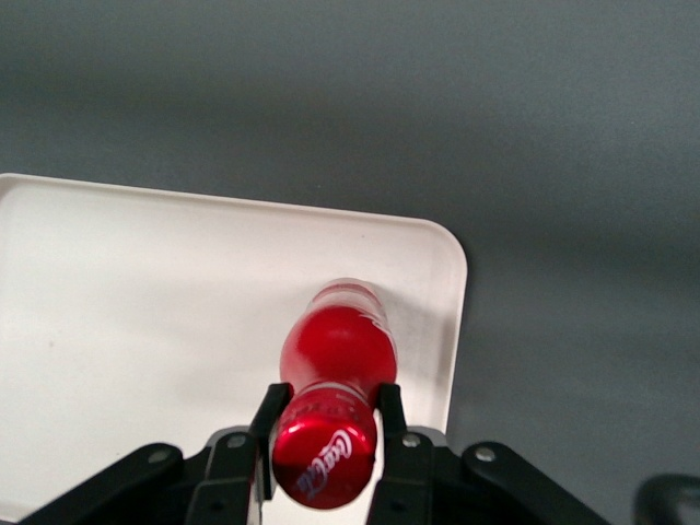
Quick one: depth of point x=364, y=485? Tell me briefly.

Roughly 10 centimeters.

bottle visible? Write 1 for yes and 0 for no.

1

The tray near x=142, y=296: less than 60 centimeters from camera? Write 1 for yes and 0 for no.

1

